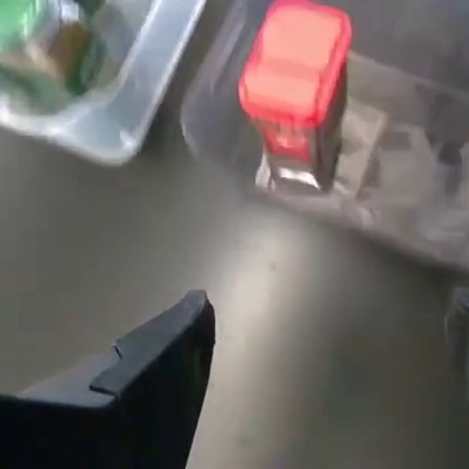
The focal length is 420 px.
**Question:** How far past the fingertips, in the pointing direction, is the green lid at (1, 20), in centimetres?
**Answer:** Approximately 13.5 centimetres

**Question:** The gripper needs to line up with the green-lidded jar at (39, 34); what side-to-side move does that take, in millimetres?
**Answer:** 140 millimetres left

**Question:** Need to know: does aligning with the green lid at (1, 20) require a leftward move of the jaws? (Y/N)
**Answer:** Y

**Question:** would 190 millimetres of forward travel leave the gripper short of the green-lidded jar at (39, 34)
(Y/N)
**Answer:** N

